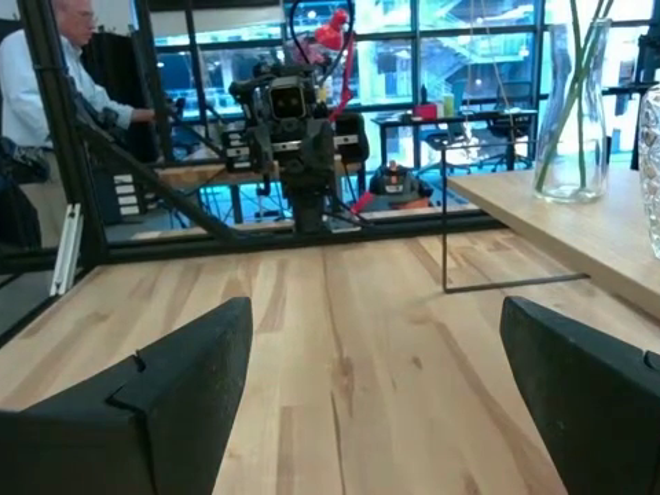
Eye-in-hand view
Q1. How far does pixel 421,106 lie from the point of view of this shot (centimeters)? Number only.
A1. 413.1

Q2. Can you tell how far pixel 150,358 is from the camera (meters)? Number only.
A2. 0.074

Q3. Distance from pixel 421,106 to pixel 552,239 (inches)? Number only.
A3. 162.0

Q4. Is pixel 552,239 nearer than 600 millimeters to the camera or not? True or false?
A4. true

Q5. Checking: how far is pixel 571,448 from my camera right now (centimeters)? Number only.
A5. 8.0

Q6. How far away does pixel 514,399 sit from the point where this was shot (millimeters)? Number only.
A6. 358

